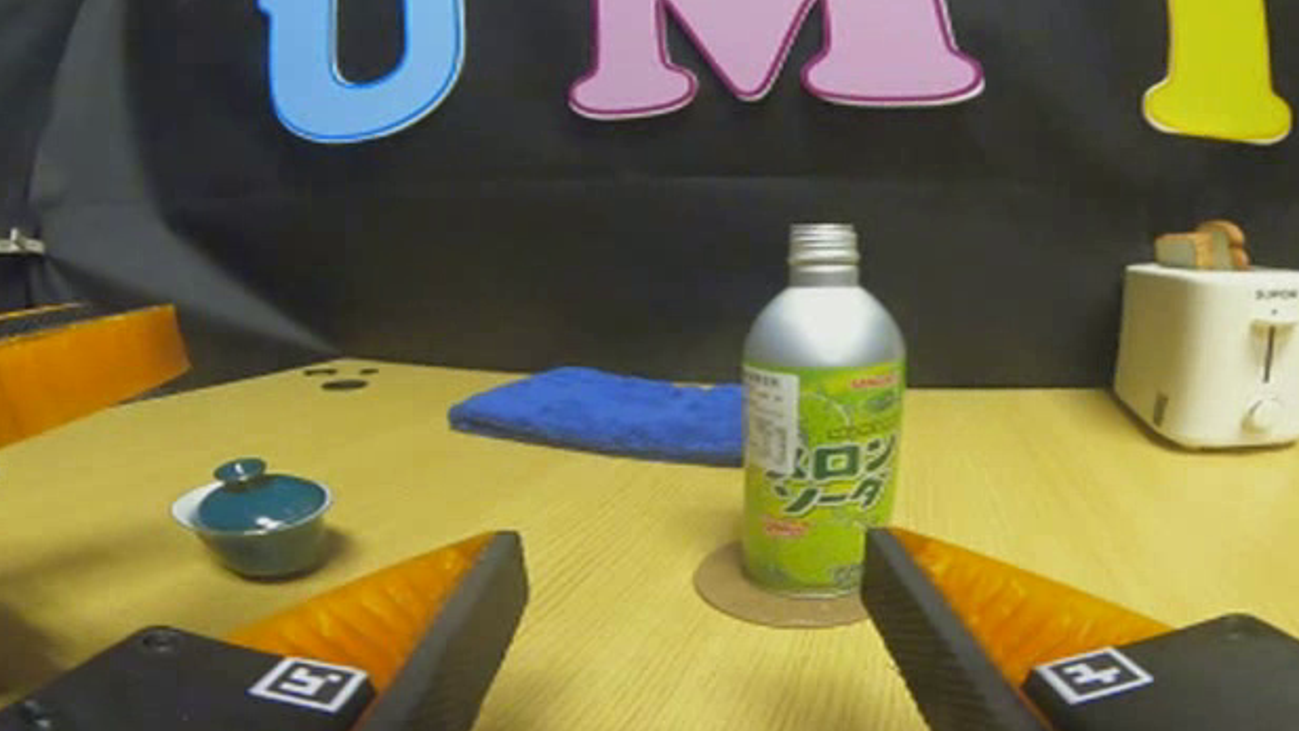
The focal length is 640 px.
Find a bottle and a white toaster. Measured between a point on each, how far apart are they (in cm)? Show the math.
Bottle: at (826, 348), depth ≈ 22.4 cm
White toaster: at (1220, 327), depth ≈ 31.6 cm
Gap in the image plane ≈ 32.4 cm
Depth gap = 31.6 − 22.4 = 9.2 cm
Distance = √(gap in the image plane² + depth gap²) = √(32.4² + 9.2²) = 33.7 cm
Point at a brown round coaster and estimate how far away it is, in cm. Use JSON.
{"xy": [742, 601], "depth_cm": 25.5}
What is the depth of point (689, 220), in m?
0.554
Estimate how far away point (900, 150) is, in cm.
49.4
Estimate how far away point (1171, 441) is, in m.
0.377
